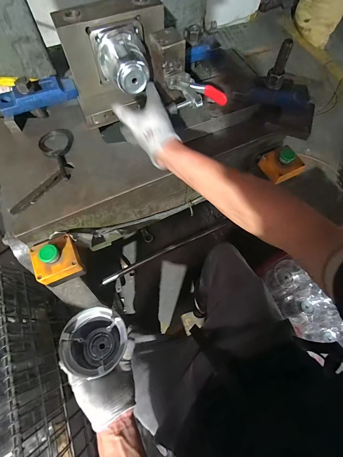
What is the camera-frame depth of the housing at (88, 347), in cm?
37.2
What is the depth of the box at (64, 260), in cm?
46.5
